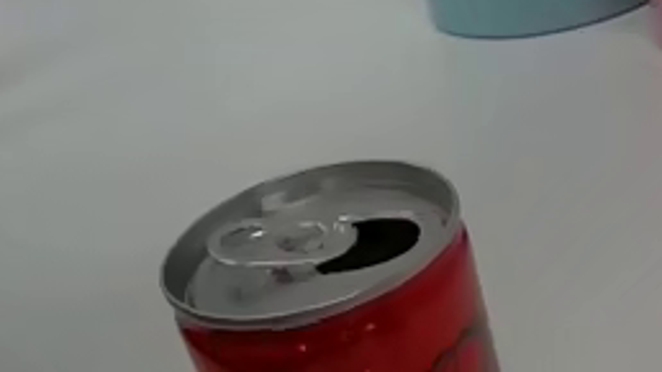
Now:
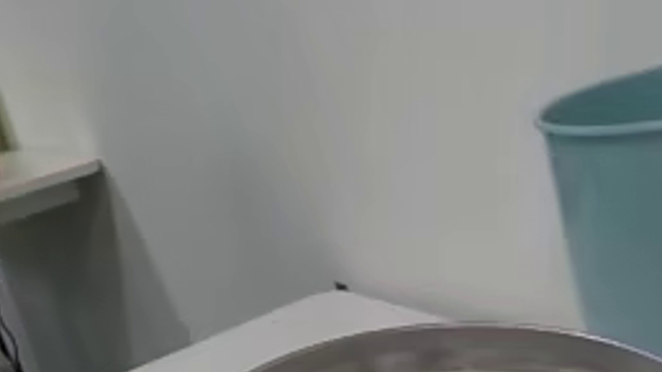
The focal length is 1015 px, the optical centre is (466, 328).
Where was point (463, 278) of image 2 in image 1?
out of view
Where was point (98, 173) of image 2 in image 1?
out of view
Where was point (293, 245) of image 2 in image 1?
out of view
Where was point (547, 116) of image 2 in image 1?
out of view
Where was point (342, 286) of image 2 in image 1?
out of view
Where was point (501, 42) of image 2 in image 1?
out of view
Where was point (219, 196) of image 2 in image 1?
out of view
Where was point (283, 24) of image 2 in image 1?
out of view
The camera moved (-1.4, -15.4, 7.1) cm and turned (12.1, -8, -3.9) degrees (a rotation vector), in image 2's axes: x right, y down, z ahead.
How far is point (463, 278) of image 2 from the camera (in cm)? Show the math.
Same point in image 1: out of view, so can't triangulate
Depth by eye ≈ 87.4 cm
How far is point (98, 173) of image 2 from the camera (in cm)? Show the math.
Same point in image 1: out of view, so can't triangulate
Depth by eye ≈ 162.5 cm
